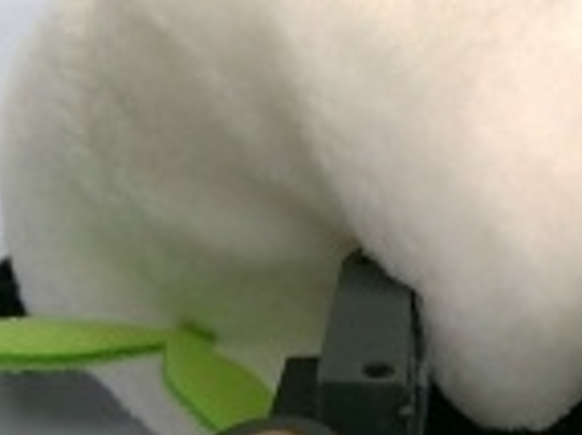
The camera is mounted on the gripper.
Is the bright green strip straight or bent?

bent

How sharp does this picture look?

It is rather soft and blurry, with little fine detail.

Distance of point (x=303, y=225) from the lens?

10.0 centimetres

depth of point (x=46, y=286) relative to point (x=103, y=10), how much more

3.9 centimetres

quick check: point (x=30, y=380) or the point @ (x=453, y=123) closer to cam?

the point @ (x=453, y=123)

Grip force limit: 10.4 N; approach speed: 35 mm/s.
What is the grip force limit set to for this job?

10.4 N

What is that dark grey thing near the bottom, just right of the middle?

part of a gripper, likely a finger

